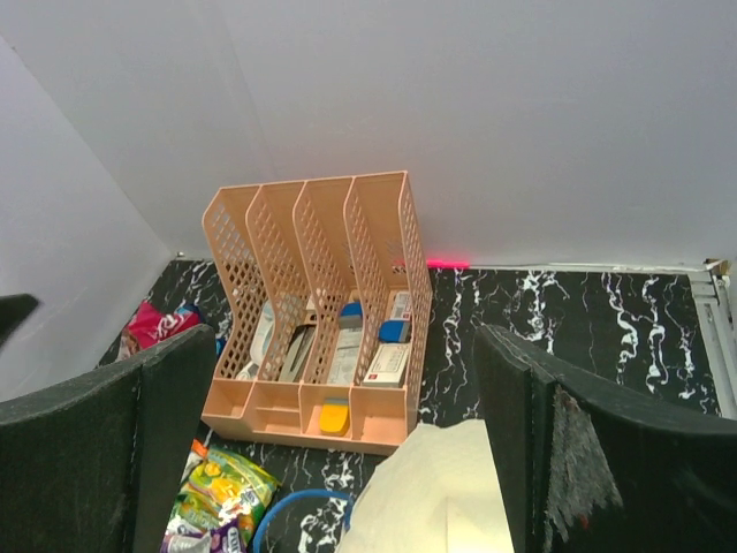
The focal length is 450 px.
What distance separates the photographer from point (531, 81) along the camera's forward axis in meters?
0.625

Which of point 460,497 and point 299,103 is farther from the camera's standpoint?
point 299,103

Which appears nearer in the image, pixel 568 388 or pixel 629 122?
pixel 568 388

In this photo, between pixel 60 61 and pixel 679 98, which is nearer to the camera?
pixel 679 98

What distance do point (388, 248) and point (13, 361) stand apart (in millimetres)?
711

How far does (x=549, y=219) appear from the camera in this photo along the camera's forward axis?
78.0 centimetres

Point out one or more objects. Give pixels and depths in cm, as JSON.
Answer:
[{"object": "red packet", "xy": [156, 323], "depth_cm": 77.8}]

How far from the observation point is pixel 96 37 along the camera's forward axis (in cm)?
75.2

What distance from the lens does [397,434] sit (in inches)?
26.61

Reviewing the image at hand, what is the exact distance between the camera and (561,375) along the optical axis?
0.098 m

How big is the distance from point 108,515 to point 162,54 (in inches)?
32.88

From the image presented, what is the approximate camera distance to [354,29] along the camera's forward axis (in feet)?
2.092

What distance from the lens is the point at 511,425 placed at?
0.380 ft

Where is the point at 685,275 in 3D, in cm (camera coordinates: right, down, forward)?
(52.9, -0.8, 74.9)

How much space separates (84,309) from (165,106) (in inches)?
17.89

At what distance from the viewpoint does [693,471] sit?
55mm

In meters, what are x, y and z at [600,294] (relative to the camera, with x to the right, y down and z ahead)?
(0.392, 0.023, 0.764)

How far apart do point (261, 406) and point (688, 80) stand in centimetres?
74.0
